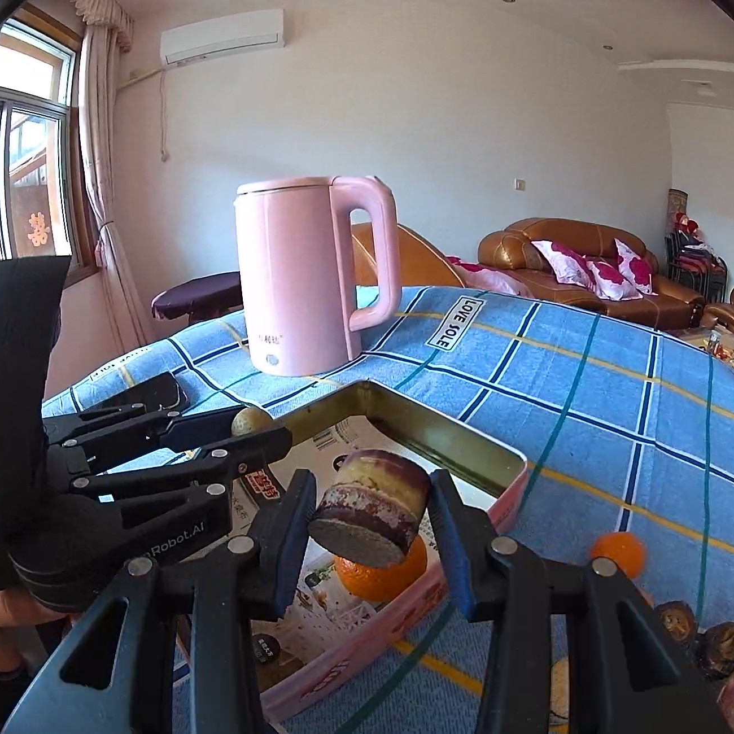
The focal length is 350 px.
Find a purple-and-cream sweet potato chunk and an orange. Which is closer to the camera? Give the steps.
Purple-and-cream sweet potato chunk: at (371, 514), depth ≈ 9.2 cm
Orange: at (381, 576), depth ≈ 14.2 cm
Depths: 9.2 < 14.2
Closer: purple-and-cream sweet potato chunk
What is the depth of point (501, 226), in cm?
230.0
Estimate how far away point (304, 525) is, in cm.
9.6
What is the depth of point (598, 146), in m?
2.054
